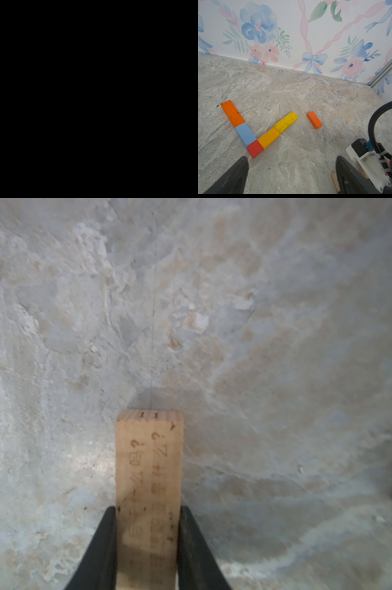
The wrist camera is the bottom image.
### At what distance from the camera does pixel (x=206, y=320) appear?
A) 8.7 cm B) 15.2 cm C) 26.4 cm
A) 8.7 cm

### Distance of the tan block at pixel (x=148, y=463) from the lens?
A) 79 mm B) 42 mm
A) 79 mm

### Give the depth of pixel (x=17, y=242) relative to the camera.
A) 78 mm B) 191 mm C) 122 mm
A) 78 mm

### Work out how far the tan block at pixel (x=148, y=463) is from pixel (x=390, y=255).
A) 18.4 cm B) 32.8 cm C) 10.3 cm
C) 10.3 cm

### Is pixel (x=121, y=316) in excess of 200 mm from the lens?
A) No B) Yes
A) No

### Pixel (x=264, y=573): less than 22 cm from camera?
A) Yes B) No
A) Yes

